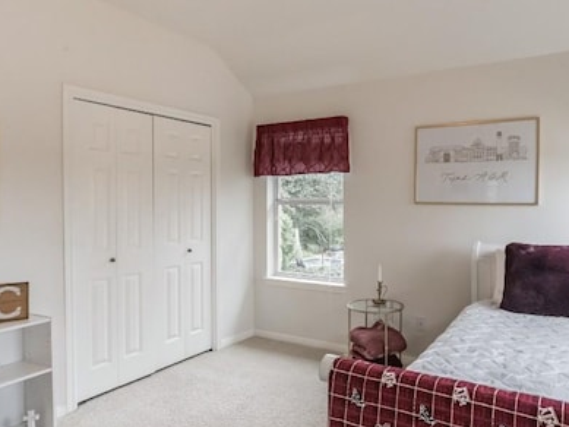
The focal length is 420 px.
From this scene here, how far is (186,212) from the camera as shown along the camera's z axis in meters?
3.69

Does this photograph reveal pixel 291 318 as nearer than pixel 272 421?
No

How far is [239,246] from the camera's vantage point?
4.16m

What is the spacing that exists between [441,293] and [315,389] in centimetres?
120

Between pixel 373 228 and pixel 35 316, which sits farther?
pixel 373 228

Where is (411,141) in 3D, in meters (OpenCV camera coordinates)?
(1.04, -0.59, 3.30)

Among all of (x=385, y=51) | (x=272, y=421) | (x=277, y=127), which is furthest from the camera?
(x=277, y=127)

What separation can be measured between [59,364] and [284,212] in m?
2.14

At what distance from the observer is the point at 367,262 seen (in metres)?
3.57

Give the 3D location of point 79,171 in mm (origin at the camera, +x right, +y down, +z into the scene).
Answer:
(-1308, -275, 2999)

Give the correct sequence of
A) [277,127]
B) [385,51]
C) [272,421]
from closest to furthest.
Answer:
[272,421]
[385,51]
[277,127]

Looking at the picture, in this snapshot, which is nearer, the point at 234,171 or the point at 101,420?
the point at 101,420

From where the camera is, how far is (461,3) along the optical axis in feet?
8.62

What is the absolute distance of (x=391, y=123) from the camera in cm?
341

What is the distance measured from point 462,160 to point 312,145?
1325 mm

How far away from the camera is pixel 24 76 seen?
8.98 feet

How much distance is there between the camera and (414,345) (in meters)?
3.34

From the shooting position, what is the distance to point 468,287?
10.00ft

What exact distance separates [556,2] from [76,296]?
11.9 ft

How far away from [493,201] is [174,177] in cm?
250

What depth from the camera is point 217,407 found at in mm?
2844

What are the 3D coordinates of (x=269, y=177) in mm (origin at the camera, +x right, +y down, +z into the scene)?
(-117, -351, 4176)

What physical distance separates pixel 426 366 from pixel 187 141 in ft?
8.90
